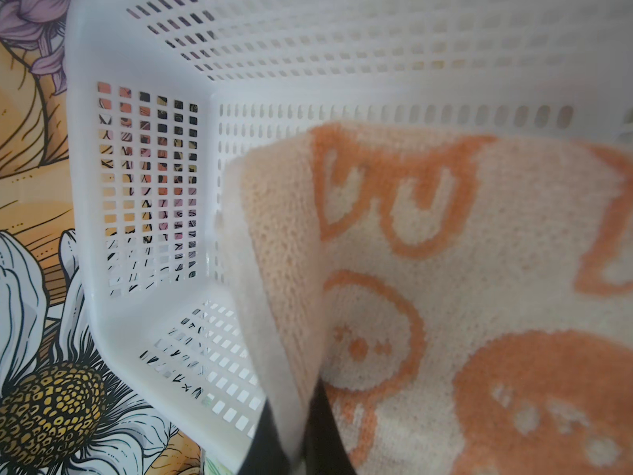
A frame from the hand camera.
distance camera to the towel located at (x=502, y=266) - 7.0 centimeters
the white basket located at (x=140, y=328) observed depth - 21.8 centimeters
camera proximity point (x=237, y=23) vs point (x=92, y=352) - point (x=237, y=23)
